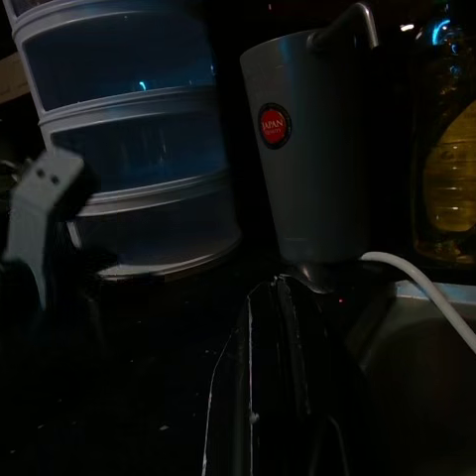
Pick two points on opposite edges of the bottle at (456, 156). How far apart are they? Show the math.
Real span ≈ 22.5 cm
Opposite edges: (456, 20), (456, 262)
Span in pixels = 262 - 20 = 242 px
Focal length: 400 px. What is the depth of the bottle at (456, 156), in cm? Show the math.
Distance from the camera = focal length × real span / span in pixels = 400 × 22.5 / 242 = 37.2 cm
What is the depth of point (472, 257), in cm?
39.7
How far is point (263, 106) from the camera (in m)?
0.42
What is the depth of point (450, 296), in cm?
38.5
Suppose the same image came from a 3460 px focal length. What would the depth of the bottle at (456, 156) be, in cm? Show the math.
Distance from the camera = focal length × real span / span in pixels = 3460 × 22.5 / 242 = 321.7 cm
